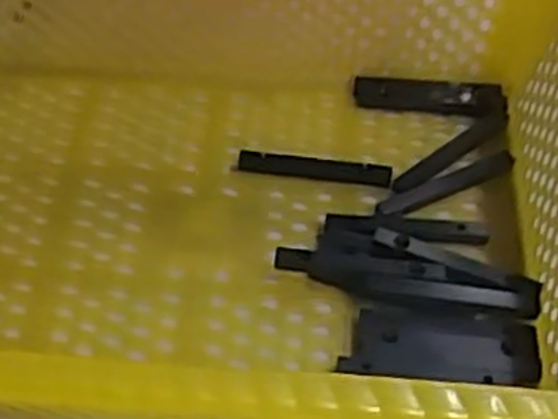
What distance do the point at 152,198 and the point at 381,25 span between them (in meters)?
0.146

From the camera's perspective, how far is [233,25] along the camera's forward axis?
50.8cm

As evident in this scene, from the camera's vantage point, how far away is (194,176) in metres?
0.480

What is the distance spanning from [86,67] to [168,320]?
6.42 inches

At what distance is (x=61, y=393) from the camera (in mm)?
328

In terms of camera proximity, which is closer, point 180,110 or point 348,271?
point 348,271

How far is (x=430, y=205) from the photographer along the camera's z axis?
0.462 meters

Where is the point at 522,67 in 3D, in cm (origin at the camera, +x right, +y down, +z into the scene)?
(12.2, -7.2, 49.4)

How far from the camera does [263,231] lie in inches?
18.11

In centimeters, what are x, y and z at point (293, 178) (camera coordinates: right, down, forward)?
(0.7, -1.6, 48.0)

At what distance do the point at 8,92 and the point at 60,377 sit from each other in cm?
22.9

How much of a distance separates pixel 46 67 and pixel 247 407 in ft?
0.860

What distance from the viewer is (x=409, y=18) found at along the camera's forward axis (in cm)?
48.8

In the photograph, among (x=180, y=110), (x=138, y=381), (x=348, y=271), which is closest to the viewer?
(x=138, y=381)

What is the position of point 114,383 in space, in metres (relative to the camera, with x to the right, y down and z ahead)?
(-0.057, 0.060, 0.327)

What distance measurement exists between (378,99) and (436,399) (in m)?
0.220

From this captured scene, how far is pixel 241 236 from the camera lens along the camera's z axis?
0.459 metres

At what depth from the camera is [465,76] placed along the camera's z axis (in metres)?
0.511

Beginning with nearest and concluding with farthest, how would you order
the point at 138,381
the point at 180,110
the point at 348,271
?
the point at 138,381 → the point at 348,271 → the point at 180,110

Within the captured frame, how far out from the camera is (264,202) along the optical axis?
0.470m

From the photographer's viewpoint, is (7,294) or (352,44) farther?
(352,44)

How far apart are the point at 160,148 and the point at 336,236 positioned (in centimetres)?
10.3

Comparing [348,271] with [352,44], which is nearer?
[348,271]
